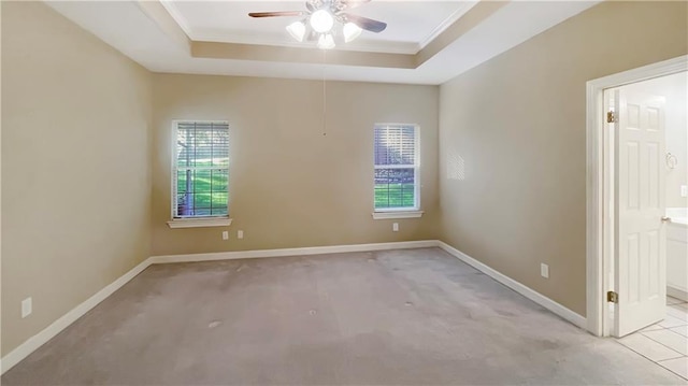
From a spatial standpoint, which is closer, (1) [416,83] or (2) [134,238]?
(2) [134,238]

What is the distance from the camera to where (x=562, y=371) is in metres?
2.03

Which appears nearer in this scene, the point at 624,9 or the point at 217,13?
the point at 624,9

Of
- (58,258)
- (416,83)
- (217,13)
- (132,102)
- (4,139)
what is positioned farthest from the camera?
(416,83)

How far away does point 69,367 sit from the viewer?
82.3 inches

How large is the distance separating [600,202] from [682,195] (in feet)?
6.63

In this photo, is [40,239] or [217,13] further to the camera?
[217,13]

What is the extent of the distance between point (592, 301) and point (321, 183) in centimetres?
339

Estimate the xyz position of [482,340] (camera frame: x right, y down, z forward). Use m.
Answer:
(1.04, 1.11, 2.41)

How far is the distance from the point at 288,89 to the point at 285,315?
10.3ft

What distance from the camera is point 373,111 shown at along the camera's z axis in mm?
4891

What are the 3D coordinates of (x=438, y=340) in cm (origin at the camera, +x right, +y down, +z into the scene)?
(71, 111, 241)

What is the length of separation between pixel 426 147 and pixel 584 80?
8.63 ft

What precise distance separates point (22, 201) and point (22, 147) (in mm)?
373

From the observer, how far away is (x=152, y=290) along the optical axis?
342 cm

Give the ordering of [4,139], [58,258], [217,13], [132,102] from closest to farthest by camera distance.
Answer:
[4,139]
[58,258]
[217,13]
[132,102]

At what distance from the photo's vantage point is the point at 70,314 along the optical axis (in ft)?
8.88

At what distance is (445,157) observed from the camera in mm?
4941

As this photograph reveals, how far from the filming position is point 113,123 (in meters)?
3.39

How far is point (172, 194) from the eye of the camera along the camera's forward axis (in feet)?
14.6

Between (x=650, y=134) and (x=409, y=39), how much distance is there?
8.21 ft

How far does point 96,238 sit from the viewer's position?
311 centimetres

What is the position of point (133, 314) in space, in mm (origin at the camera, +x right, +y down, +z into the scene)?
(-1880, 1087, 2861)
